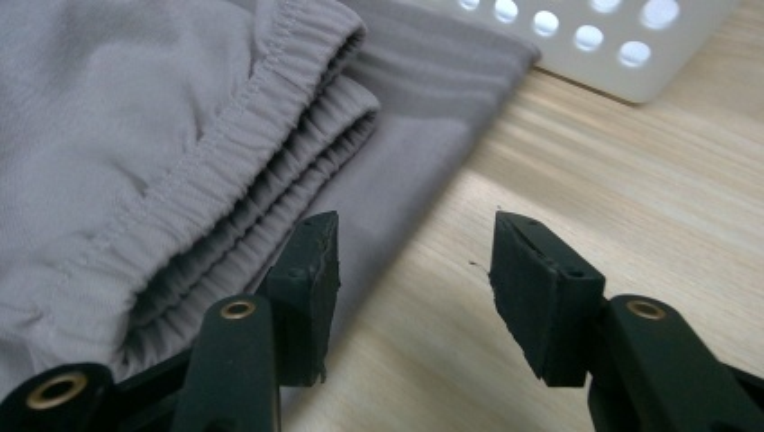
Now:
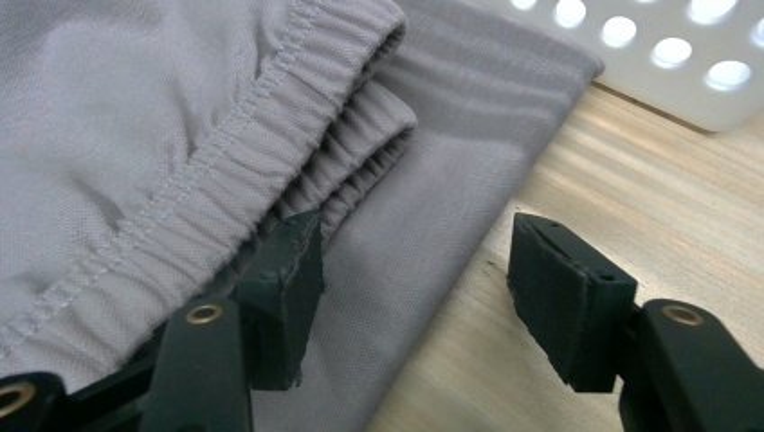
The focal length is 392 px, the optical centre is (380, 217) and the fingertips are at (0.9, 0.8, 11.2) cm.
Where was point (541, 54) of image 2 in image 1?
[485, 46]
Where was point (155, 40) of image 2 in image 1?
[173, 54]
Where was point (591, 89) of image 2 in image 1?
[533, 73]
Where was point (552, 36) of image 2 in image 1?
[494, 31]
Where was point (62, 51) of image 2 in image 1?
[101, 67]
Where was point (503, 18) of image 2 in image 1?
[454, 19]
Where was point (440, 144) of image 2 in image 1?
[401, 124]
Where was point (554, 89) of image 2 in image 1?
[495, 74]
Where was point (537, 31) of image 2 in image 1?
[482, 27]
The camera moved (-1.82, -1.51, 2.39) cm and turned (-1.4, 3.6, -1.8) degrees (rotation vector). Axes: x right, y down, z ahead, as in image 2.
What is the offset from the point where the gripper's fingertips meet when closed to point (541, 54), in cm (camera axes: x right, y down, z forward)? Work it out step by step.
In image 1: (485, 46)
Lens distortion: small
With the camera's turn undone = (485, 46) rotated by (1.4, -3.6, 1.8) degrees = (465, 40)
Shift in x = 465 − 541 = -76 px
Pixels from centre = 465 − 380 = 85 px
Depth = (focal length × move right − pixels from centre × move ahead) ÷ shift = (392 × (-1.82) − 85 × 2.39) ÷ (-76) = (-713.44 − 203.15) ÷ (-76) = -916.59 ÷ (-76) = 12.1 cm
Right of the camera = (x − centre x) × depth ÷ focal length = (541 − 380) × 12.1 ÷ 392 = 5.0 cm
Down from the camera = (y − centre y) × depth ÷ focal length = (54 − 217) × 12.1 ÷ 392 = -5.0 cm
Offset = (right, down, depth) − fingertips = (5.0, -5.0, 12.1) − (0.9, 0.8, 11.2) = (4.1, -5.8, 0.9) cm
Is that point where the fingertips would close? no
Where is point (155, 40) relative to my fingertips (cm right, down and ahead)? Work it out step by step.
In image 1: (173, 54)
Lens distortion: small, but the shift is too small to rely on once the turn is undone
Depth ≈ 12.7 cm
Right of the camera = (x − centre x) × depth ÷ focal length = (155 − 380) × 12.7 ÷ 392 = -7.3 cm
Down from the camera = (y − centre y) × depth ÷ focal length = (40 − 217) × 12.7 ÷ 392 = -5.7 cm
Offset = (right, down, depth) − fingertips = (-7.3, -5.7, 12.7) − (0.9, 0.8, 11.2) = (-8.2, -6.5, 1.5) cm
Is that point where the fingertips would close? no
